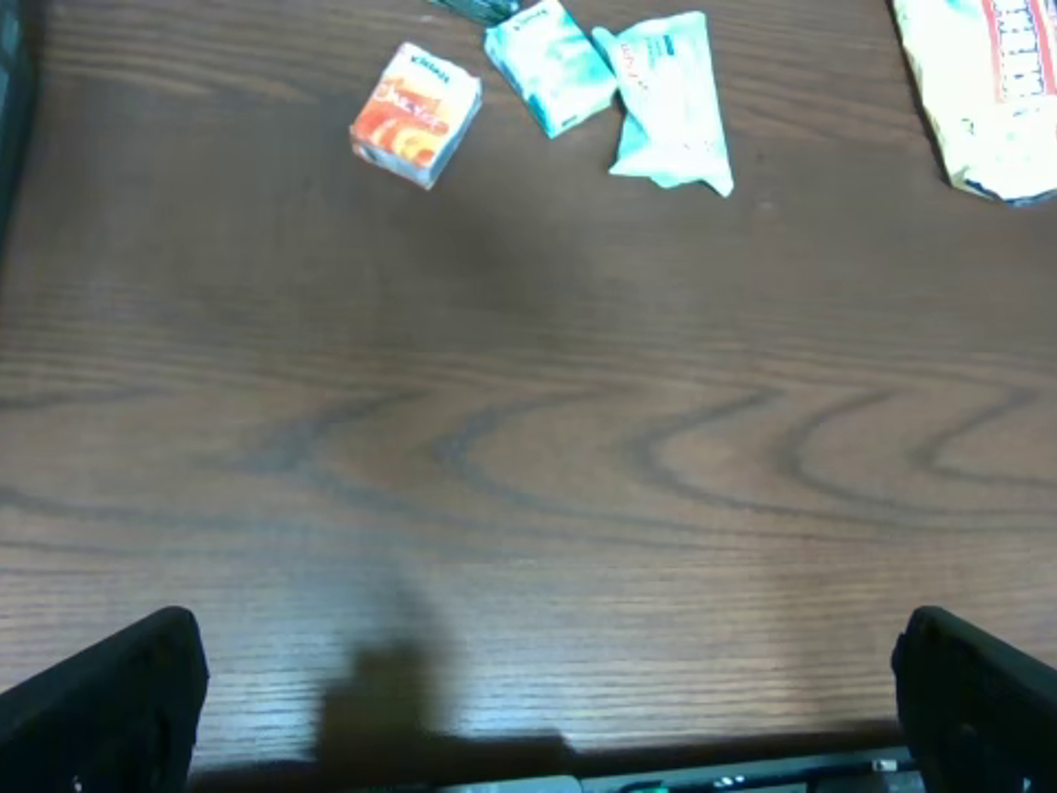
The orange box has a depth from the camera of 42.1 centimetres.
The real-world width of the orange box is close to 5.6 centimetres.
